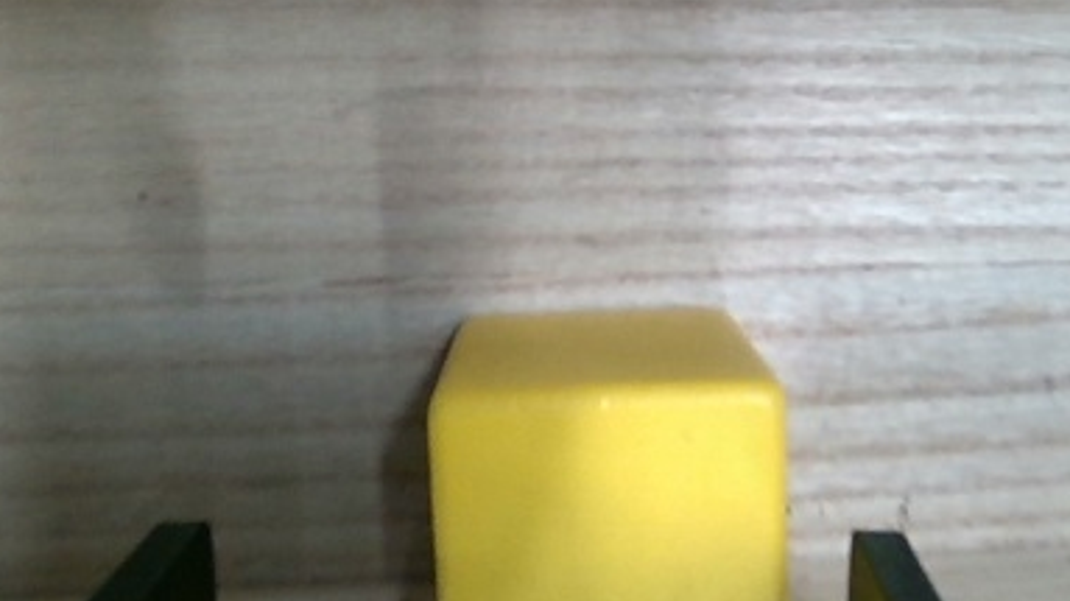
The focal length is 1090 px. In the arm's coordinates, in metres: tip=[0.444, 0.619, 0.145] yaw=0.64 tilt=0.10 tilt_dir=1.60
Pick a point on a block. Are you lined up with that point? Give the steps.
Block: at (607, 552)
Spot straight below the gripper: (542, 557)
Error right in the image ≈ 0.009 m
Error up in the image ≈ 0.004 m
Image right, in the arm's axes = (cos(yaw), sin(yaw)) = (cos(0.64), sin(0.64)) = (0.802, 0.597)
Image up, in the arm's axes = (-sin(yaw), cos(yaw)) = (-0.597, 0.802)
Move = error right * image right + error up * image up = 0.009 * (0.802, 0.597) + 0.004 * (-0.597, 0.802) = (0.005, 0.009) m
Goal = tip + move = (0.444, 0.619) + (0.005, 0.009) = (0.449, 0.628) m
Distance to move = sqrt(0.005^2 + 0.009^2) = 0.010 m
Lined up (within 0.02 m)? 0.010 < 0.02, so yes
